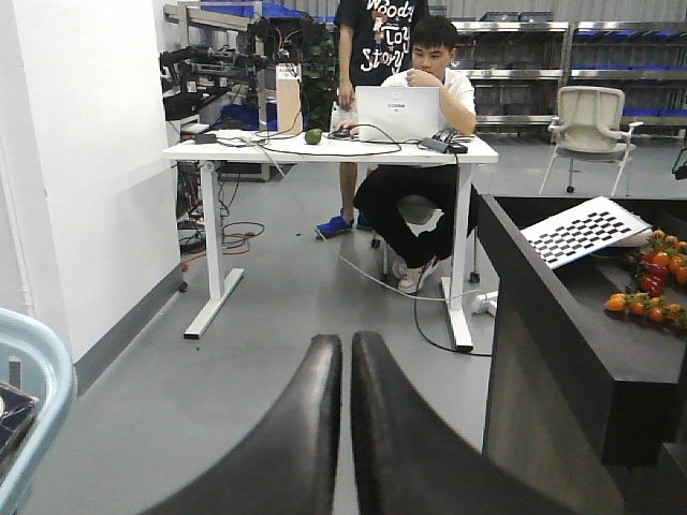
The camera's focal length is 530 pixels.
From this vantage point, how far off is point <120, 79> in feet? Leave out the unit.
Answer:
6.3
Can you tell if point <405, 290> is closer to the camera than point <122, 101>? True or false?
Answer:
False
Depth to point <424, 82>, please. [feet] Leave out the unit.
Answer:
6.7
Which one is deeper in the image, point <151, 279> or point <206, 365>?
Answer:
point <151, 279>
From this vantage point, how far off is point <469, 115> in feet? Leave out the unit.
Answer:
6.7
